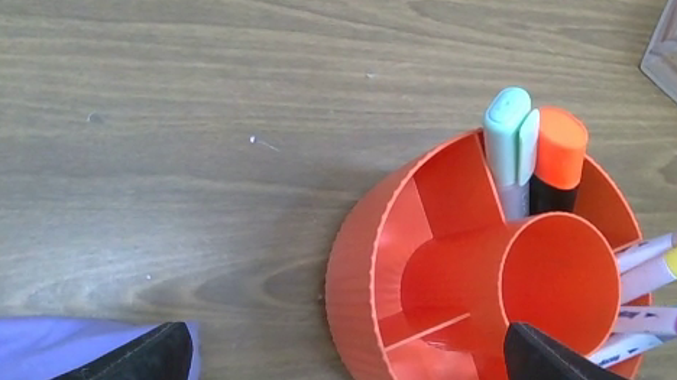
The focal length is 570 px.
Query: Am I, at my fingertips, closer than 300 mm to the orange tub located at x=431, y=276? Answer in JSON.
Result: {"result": true}
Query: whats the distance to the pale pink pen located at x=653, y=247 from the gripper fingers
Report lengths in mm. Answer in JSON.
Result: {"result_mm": 176}
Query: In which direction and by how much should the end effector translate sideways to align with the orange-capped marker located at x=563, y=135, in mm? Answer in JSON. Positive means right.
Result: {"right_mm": 87}
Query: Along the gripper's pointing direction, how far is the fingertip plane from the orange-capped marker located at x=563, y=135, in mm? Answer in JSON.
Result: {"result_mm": 111}
